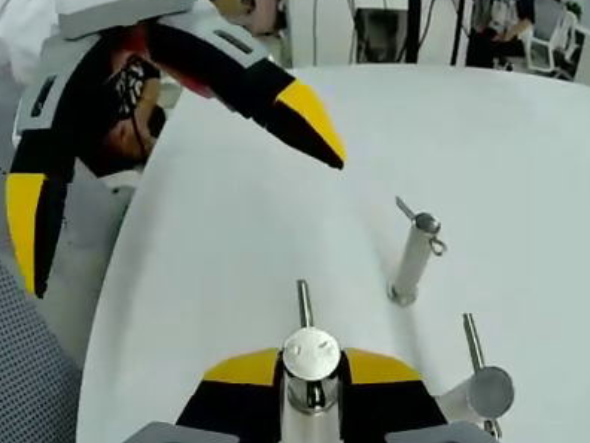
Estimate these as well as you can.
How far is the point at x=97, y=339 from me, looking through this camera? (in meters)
About 0.166 meters.

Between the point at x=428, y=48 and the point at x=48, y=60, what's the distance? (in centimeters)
They're about 206.9 centimeters apart.

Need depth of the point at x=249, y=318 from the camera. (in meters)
Roughly 0.177 meters from the viewpoint.

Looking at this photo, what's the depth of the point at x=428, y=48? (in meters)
1.644 meters from the camera.

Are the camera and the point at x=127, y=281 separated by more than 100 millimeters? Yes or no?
Yes

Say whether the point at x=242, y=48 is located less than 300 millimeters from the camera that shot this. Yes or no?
Yes

